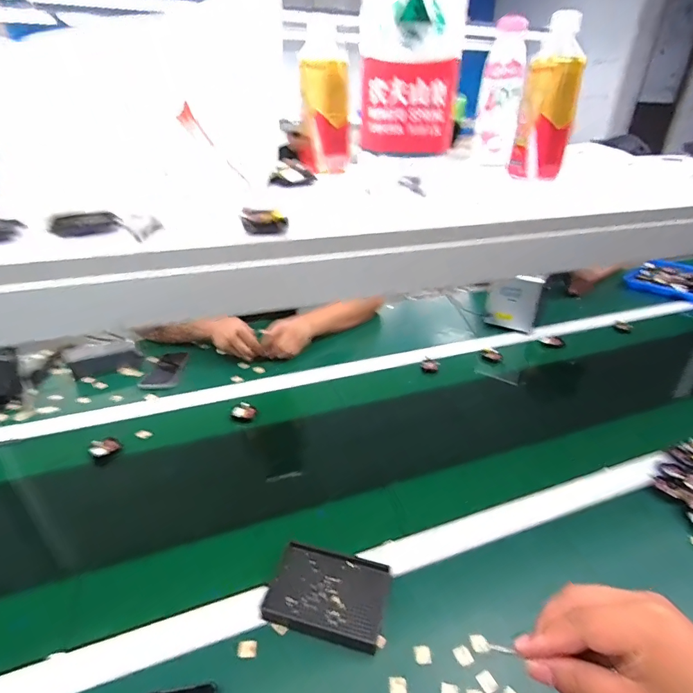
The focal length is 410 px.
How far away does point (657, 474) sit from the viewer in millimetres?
632

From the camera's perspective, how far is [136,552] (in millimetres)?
982

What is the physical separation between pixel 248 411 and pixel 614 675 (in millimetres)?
662

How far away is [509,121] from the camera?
66.7 centimetres

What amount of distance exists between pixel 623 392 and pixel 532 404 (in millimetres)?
316

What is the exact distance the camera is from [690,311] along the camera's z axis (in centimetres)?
127.8

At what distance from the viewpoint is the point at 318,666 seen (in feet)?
1.395

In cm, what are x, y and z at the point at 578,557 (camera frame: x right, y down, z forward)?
(30.2, 27.6, 52.4)

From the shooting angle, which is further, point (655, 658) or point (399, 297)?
point (399, 297)

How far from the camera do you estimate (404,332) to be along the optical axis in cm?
121.5

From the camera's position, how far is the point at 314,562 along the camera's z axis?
0.509 meters

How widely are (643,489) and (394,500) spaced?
1.252 feet

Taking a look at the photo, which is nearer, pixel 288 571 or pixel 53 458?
pixel 288 571

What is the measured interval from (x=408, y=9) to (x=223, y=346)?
2.384 ft

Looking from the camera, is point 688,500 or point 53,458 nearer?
point 688,500

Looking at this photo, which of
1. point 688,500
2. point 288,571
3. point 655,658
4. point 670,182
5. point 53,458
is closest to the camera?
point 655,658

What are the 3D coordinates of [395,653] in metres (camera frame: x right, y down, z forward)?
(0.053, 0.333, 0.436)

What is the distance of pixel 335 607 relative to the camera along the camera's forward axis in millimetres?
465

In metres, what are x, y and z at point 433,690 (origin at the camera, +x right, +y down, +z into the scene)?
(0.089, 0.351, 0.409)

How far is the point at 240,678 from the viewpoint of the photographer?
1.366 ft

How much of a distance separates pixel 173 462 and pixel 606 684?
1.033m

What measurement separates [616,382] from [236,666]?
5.056 ft

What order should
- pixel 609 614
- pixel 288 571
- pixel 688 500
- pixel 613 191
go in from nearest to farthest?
pixel 609 614
pixel 288 571
pixel 688 500
pixel 613 191
